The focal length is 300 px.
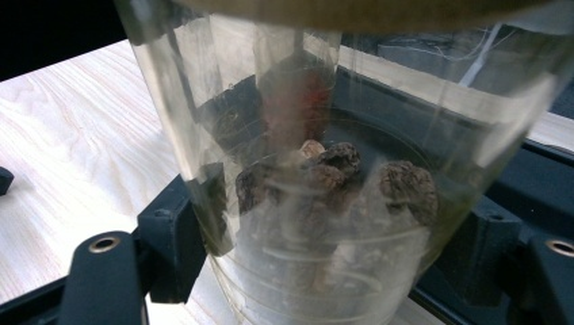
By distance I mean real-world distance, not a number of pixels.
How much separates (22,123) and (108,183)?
0.148 m

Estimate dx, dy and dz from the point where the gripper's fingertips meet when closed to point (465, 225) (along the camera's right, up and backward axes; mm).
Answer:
(37, -10, 38)

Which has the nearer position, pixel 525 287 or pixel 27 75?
pixel 525 287

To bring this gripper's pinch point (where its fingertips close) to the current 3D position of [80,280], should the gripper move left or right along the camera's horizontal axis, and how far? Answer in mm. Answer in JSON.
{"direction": "left", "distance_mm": 46}

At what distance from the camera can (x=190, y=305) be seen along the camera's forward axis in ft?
0.586

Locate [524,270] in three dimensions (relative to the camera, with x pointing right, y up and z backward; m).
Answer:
(0.051, -0.023, -0.062)

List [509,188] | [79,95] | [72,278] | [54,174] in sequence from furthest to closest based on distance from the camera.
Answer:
[79,95]
[54,174]
[509,188]
[72,278]

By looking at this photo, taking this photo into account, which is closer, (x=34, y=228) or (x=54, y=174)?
(x=34, y=228)

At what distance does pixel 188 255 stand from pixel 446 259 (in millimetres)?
70

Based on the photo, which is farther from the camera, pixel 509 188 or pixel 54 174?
pixel 54 174

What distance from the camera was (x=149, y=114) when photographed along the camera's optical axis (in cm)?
31.4

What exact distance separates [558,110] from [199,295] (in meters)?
0.406

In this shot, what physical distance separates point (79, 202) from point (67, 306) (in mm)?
227

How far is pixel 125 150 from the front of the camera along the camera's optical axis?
0.899 feet

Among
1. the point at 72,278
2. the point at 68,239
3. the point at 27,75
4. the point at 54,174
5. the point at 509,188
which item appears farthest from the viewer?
the point at 27,75

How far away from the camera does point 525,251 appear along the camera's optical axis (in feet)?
0.208

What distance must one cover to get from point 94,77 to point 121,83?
0.041 meters

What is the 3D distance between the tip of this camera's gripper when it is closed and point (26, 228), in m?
0.232

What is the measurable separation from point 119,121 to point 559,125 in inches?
18.03

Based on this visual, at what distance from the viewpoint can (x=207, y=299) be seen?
18.1cm

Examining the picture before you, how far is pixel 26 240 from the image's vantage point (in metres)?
0.210

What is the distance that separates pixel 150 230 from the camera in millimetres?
68

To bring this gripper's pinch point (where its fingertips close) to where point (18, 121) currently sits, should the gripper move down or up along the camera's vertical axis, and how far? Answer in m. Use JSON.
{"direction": "up", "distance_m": 0.049}

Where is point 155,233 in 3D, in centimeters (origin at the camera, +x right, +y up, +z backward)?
(-3.1, -1.7, -6.8)

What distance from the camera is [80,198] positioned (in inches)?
9.30

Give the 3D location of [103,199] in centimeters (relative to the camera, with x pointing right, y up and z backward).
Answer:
(-14.7, -3.0, -23.5)

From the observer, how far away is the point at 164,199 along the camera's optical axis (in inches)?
3.01
